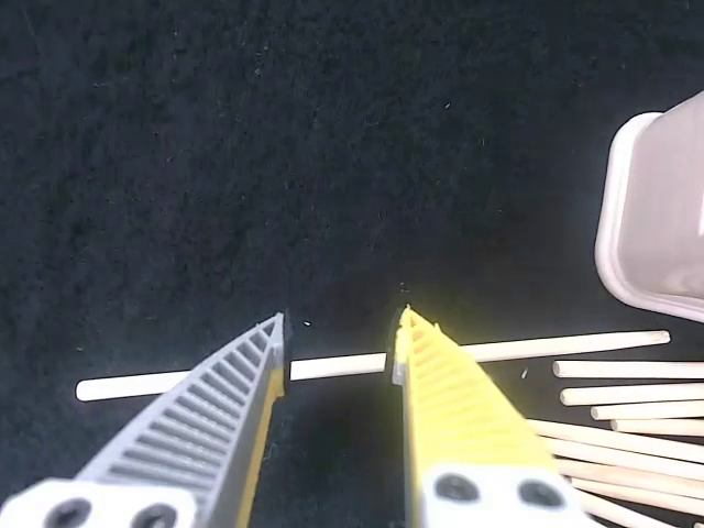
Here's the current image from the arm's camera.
Q: What distance separates the surface at column 371, row 457 from the camera? I need it in centimeters.
A: 16.3 cm
Q: Say the depth of the surface at column 109, row 127. I need it in centimeters.
A: 17.0 cm
Q: How far from the camera would you say the surface at column 299, row 495 is? I need it in centimeters.
A: 15.9 cm
Q: Is distance camera to the surface at column 278, row 143 smaller than 25 cm?
A: Yes
Q: Please tell me the depth of the surface at column 521, row 26 as seen from the camera. I need it in centimeters.
A: 19.0 cm
